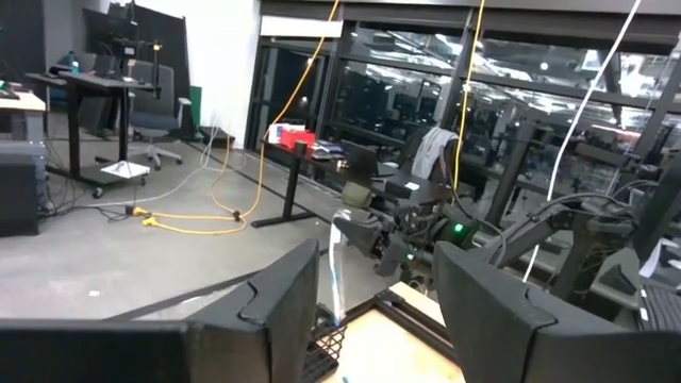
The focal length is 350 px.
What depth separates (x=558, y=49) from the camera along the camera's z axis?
3018 millimetres

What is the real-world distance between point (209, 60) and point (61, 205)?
314.9cm

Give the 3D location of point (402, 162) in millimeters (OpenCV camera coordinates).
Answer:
(598, -331, 3494)

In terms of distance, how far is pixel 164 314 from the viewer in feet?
6.035

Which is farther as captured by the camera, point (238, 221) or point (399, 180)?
point (238, 221)

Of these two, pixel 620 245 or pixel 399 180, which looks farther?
pixel 399 180

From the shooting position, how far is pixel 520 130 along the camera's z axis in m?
1.068

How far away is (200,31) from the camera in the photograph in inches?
190.80

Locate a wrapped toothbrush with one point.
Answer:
[337, 279]

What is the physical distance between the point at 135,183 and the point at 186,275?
5.449ft

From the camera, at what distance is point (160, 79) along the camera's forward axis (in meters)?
3.583

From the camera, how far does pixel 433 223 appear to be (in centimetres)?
56.6

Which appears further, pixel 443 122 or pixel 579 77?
pixel 443 122

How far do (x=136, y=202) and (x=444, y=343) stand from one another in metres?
3.010

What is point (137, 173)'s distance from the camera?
320.5 centimetres

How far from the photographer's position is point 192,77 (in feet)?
16.517

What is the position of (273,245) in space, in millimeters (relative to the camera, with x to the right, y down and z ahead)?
(-574, 414, 2836)

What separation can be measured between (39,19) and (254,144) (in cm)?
276.0
